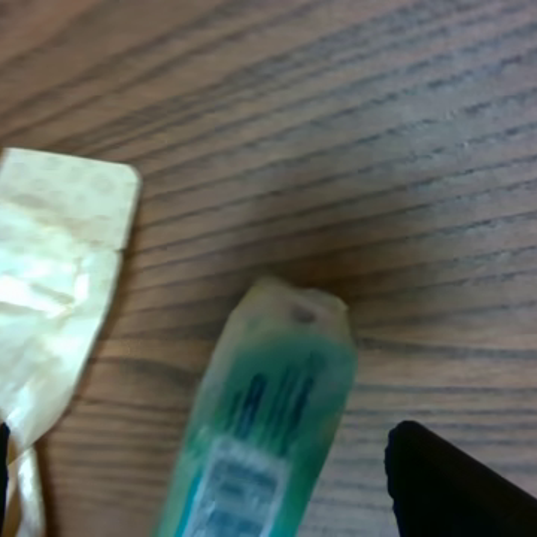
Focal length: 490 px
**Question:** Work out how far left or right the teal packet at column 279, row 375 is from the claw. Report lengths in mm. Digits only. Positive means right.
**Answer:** +13

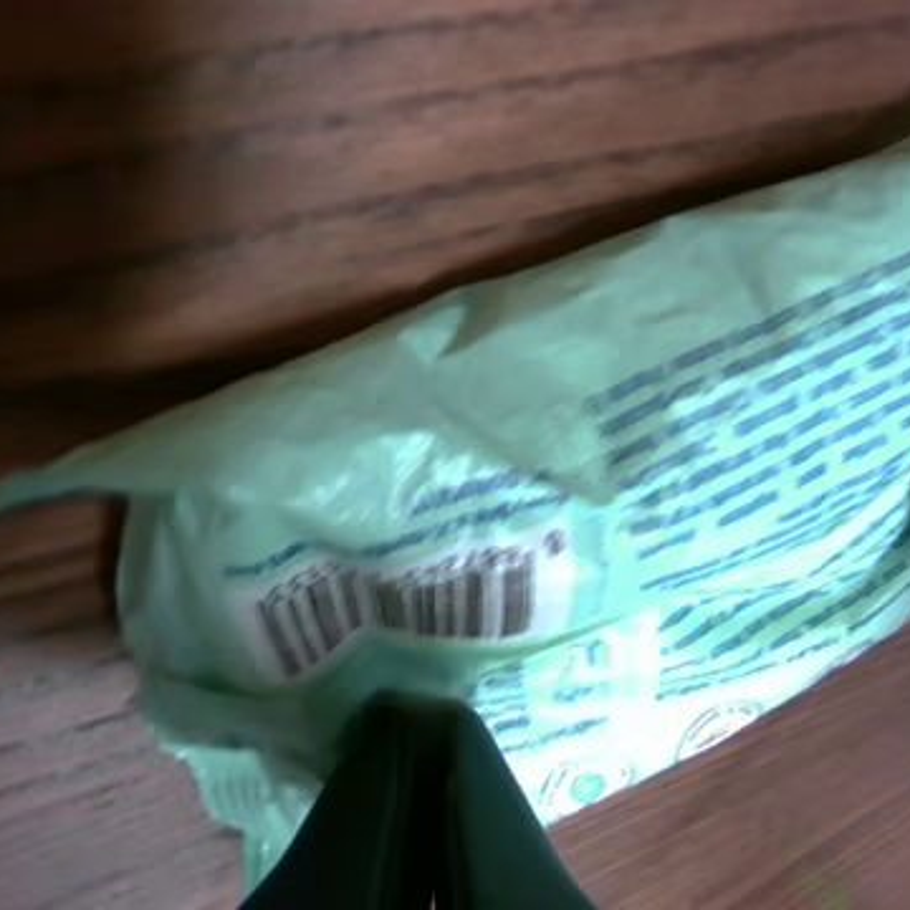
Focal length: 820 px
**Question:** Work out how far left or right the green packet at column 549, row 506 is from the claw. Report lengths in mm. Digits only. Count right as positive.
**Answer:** +12

